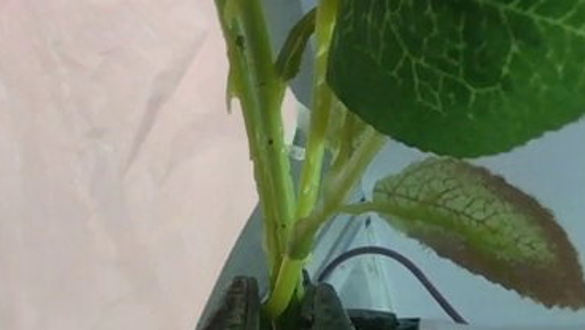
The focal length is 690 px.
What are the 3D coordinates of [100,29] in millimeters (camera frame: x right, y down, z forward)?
(-124, -87, 447)

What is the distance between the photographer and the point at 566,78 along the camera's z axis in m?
0.09

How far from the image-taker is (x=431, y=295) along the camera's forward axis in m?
0.88

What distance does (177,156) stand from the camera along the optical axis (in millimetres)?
515

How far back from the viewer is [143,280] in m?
0.47

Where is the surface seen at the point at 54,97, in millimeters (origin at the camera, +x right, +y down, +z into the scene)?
(-140, -39, 406)

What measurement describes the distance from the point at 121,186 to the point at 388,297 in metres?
0.54

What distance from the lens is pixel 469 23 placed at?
3.87 inches

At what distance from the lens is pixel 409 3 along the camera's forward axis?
0.336ft

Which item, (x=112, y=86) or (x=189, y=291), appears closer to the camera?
(x=112, y=86)

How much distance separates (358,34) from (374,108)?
0.01 metres

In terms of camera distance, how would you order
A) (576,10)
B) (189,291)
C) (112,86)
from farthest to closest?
(189,291) > (112,86) > (576,10)

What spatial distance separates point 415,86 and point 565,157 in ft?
2.32

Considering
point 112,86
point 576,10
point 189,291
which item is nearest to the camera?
point 576,10

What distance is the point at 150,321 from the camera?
0.47 metres

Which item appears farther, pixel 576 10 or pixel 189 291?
pixel 189 291

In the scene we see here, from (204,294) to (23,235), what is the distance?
18.7 centimetres

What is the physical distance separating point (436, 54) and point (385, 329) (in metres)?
0.46

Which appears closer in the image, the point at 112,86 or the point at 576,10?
the point at 576,10

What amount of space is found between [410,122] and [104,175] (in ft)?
1.19

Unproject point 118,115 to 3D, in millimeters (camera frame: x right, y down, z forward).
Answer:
(-115, -33, 457)

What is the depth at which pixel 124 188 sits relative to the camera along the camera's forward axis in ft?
1.50

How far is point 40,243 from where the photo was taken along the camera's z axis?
0.39 m
